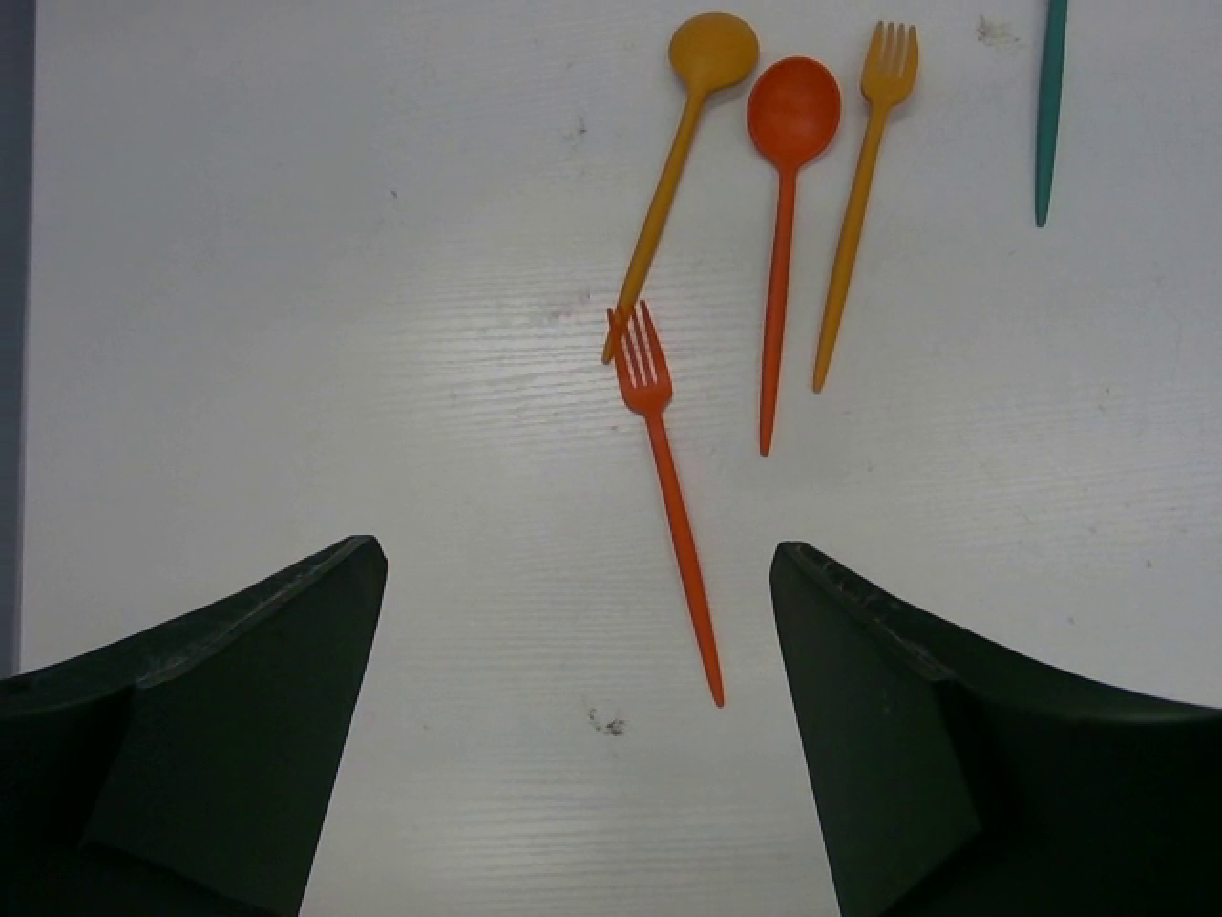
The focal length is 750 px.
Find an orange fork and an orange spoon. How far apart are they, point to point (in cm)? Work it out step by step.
Orange fork: pixel (642, 371), depth ≈ 33.1 cm
Orange spoon: pixel (795, 96), depth ≈ 32.7 cm
Gap across the image ≈ 13.9 cm
Depth gap = 33.1 - 32.7 = 0.4 cm
Distance = √(gap across the image² + depth gap²) = √(13.9² + 0.4²) = 13.9 cm
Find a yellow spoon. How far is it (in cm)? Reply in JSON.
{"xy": [715, 46], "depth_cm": 33.8}
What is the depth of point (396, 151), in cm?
36.0
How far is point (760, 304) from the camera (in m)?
0.33
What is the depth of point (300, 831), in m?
0.11
